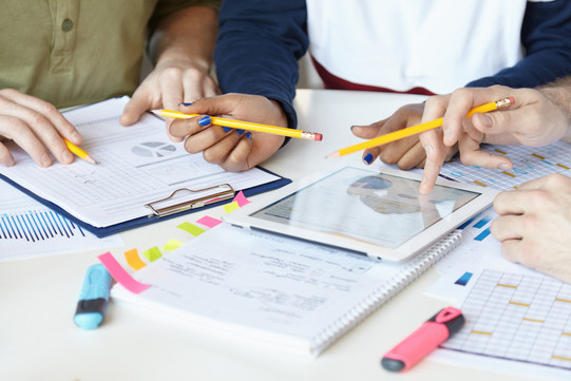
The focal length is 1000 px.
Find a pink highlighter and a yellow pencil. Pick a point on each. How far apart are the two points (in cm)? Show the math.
Pink highlighter: at (423, 340), depth ≈ 72.9 cm
Yellow pencil: at (416, 129), depth ≈ 92.7 cm
Difference across the image ≈ 16.7 cm
Depth difference = 92.7 - 72.9 = 19.8 cm
Straight-line distance = √(difference across the image² + depth difference²) = √(16.7² + 19.8²) = 25.9 cm
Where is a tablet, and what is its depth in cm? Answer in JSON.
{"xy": [365, 211], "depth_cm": 89.1}
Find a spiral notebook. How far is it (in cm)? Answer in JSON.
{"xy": [272, 286], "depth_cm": 78.5}
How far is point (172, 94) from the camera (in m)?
1.210
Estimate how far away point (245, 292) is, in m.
0.777
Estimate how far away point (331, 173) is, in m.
0.987
